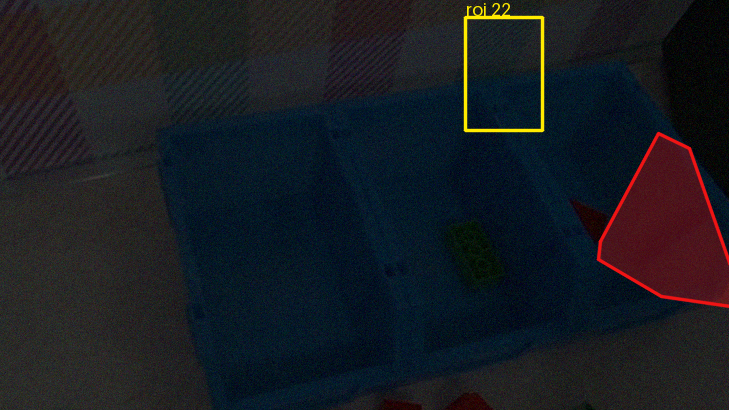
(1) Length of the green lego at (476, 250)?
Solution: 7.1 cm
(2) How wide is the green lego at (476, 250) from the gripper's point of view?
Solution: 3.9 cm
